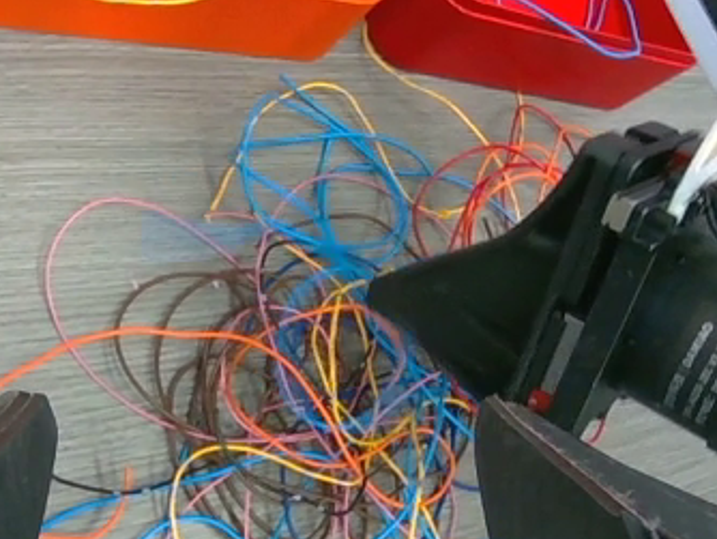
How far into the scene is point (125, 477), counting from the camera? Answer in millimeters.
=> 303 mm, roughly.
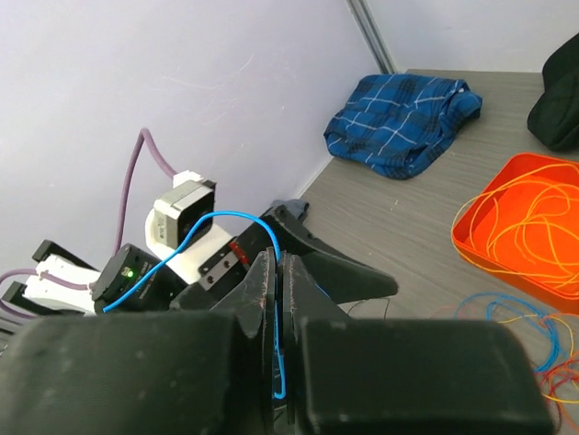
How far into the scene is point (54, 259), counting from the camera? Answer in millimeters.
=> 474 mm, roughly.
